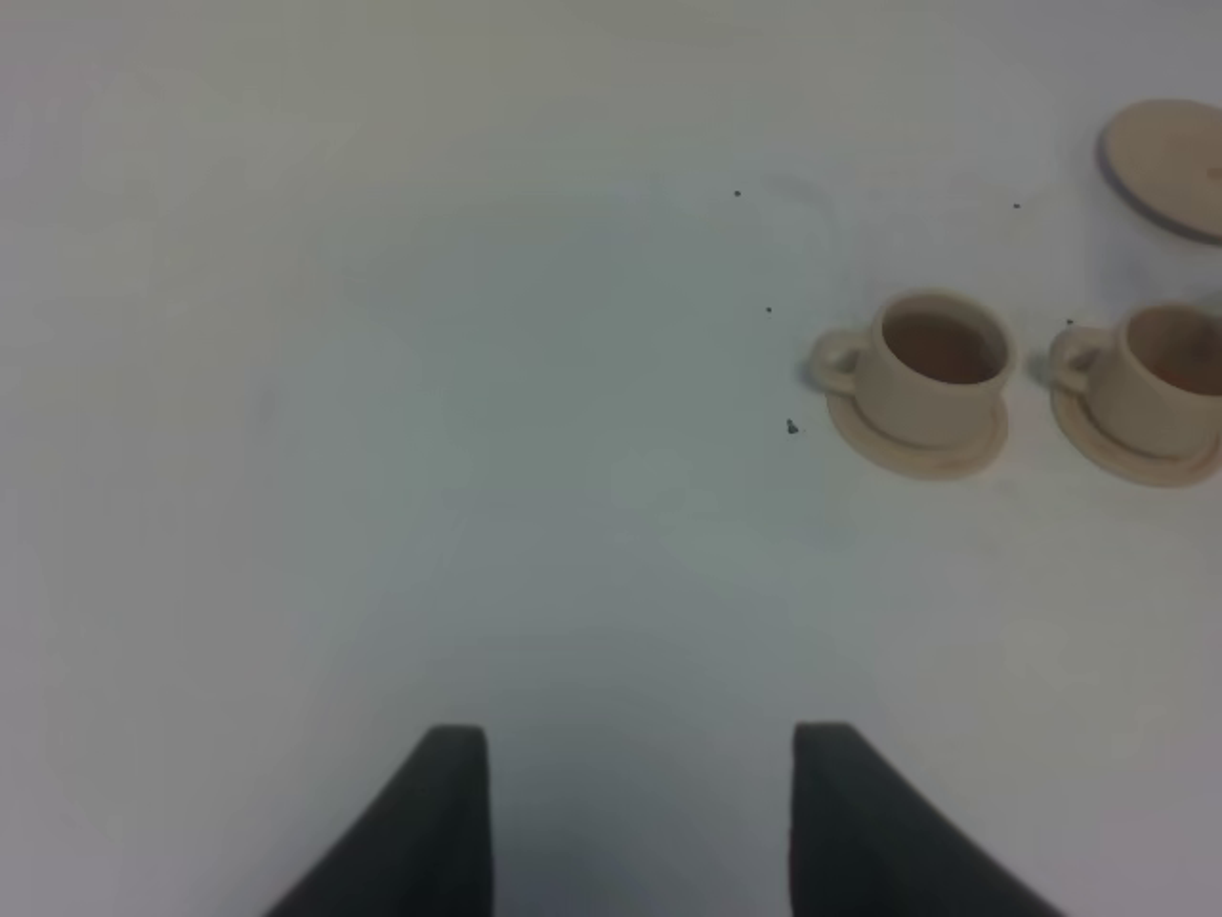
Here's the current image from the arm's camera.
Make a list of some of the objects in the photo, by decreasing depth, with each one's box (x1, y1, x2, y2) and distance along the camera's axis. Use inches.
- beige saucer: [1100, 99, 1222, 241], 23.7 in
- beige saucer: [1052, 390, 1222, 487], 18.8 in
- beige cup: [811, 290, 1016, 449], 18.6 in
- beige saucer: [827, 394, 1008, 480], 18.2 in
- beige cup: [1050, 304, 1222, 458], 17.0 in

